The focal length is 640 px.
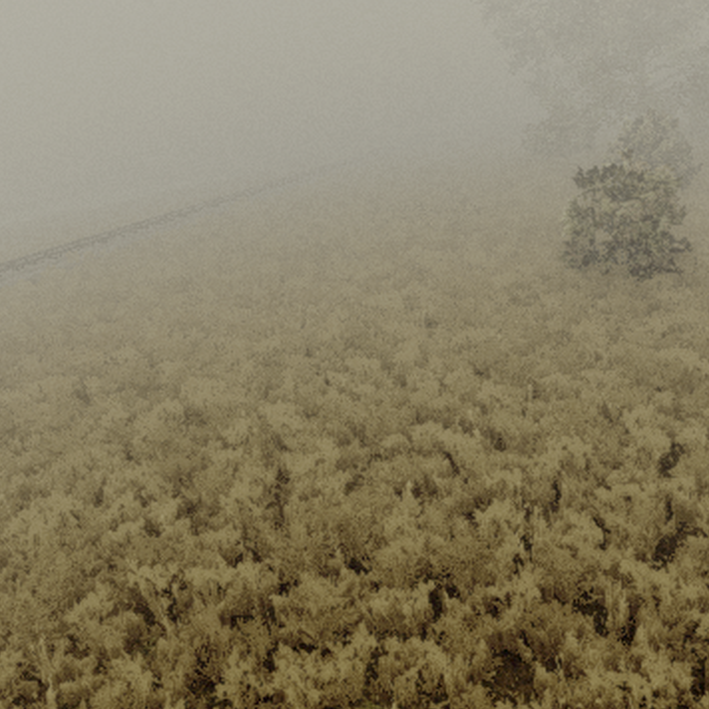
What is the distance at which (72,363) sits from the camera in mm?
14677

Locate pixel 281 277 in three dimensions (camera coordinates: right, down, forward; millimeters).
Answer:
(-2455, -2620, 20853)

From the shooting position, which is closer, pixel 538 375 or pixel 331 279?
pixel 538 375

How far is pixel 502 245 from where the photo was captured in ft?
65.7

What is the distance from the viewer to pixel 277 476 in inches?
390

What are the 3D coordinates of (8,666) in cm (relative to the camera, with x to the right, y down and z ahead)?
(-344, 301, 664)

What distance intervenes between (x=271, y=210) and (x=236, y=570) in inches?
1224

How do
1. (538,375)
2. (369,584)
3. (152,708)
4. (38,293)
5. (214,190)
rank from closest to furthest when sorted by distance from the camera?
(152,708), (369,584), (538,375), (38,293), (214,190)

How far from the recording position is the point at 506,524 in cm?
745

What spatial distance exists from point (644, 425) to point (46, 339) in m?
14.2

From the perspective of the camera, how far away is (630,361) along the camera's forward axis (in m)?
10.8

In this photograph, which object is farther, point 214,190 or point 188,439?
point 214,190

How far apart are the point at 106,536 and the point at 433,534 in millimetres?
4073

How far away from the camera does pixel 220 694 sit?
5.91m

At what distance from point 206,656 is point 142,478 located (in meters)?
3.50

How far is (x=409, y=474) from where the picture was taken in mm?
9062

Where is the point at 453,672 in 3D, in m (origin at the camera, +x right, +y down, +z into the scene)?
(0.80, 2.62, 6.02)

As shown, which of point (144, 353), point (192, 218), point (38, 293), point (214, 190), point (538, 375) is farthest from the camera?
point (214, 190)

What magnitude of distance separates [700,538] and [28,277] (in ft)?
85.5

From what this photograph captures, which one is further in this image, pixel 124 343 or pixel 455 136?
pixel 455 136

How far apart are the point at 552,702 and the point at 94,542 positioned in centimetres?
588

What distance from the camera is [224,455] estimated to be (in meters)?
9.76
